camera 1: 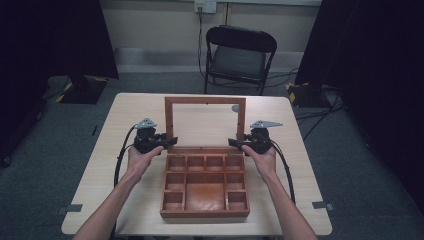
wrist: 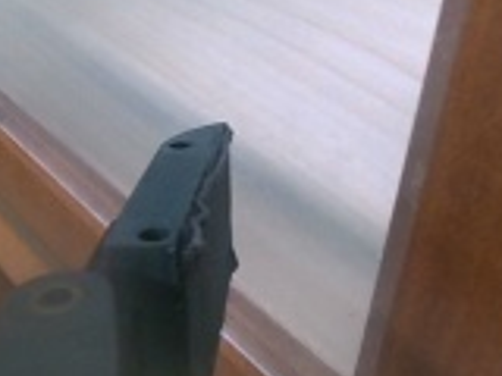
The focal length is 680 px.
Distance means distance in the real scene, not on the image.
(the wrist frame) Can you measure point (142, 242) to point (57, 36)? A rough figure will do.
Approx. 104 millimetres
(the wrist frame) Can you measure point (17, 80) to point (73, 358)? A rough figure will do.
Approx. 136 millimetres
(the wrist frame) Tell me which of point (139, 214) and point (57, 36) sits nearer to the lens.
Point (139, 214)
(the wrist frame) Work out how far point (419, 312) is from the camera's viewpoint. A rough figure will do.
Approx. 80 millimetres
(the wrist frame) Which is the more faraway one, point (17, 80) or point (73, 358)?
Point (17, 80)
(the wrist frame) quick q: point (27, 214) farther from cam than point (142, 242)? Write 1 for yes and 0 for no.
1
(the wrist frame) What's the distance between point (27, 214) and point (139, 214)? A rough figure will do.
Approx. 104 millimetres
